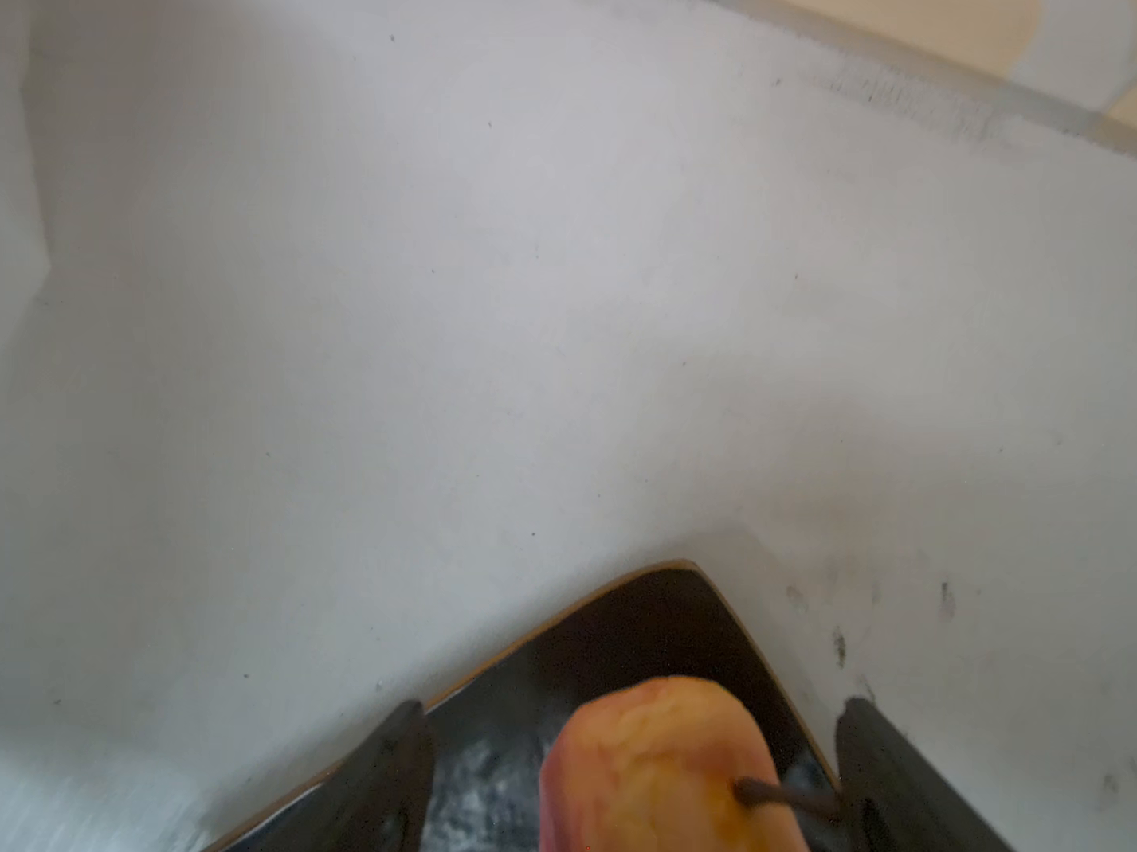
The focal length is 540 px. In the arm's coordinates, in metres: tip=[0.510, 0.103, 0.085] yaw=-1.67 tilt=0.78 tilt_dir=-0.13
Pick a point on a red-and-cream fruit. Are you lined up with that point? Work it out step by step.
Red-and-cream fruit: at (651, 844)
Spot straight below the gripper: (624, 704)
Gap right in the picture ≈ 0.005 m
Gap up in the picture ≈ -0.022 m
Picture right, in the arm's axes = (cos(yaw), sin(yaw)) = (cos(-1.67), sin(-1.67)) = (-0.099, -0.995)
Picture up, in the arm's axes = (-sin(yaw), cos(yaw)) = (0.995, -0.099)
Move = gap right * picture right + gap up * picture up = 0.005 * (-0.099, -0.995) + (-0.022) * (0.995, -0.099) = (-0.022, -0.003) m
New position = tip + move = (0.510, 0.103) + (-0.022, -0.003) = (0.488, 0.100) m
Length of the move = sqrt((-0.022)^2 + (-0.003)^2) = 0.022 m
Lined up (within 0.02 m)? 0.022 >= 0.02, so no
